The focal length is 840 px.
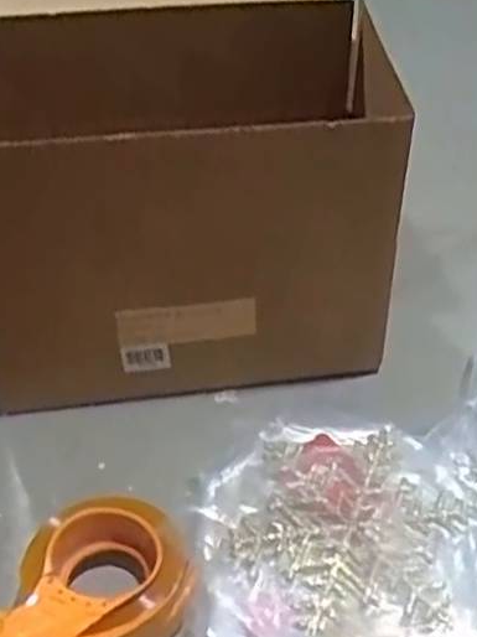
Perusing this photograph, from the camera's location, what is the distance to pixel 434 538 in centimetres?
60.2

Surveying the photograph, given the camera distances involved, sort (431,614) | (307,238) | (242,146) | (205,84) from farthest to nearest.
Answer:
(205,84) → (307,238) → (242,146) → (431,614)

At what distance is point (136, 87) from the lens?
30.83 inches

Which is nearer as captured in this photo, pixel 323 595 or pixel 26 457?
pixel 323 595

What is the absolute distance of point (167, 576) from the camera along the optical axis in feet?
1.909

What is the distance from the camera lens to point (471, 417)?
70.6cm

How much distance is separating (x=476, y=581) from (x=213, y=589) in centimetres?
19.0

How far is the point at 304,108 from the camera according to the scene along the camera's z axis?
80.2 cm

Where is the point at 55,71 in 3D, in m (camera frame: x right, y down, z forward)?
(-0.158, -0.214, 0.767)

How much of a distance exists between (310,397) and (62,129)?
32.9cm

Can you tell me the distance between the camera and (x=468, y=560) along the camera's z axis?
0.594 m

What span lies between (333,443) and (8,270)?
287mm

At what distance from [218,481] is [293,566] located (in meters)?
0.091

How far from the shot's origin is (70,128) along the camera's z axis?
31.13 inches

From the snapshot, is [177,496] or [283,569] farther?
[177,496]

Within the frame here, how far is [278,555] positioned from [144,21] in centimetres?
45.9

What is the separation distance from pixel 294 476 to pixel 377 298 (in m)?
0.199

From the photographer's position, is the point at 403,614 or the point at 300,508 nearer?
the point at 403,614

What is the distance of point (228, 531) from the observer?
609mm

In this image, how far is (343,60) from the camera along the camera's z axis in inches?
30.42

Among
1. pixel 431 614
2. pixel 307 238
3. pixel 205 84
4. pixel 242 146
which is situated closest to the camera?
pixel 431 614

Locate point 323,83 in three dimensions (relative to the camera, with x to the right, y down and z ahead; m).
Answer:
(0.079, -0.213, 0.785)

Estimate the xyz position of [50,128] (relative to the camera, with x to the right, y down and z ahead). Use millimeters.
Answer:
(-168, -169, 786)
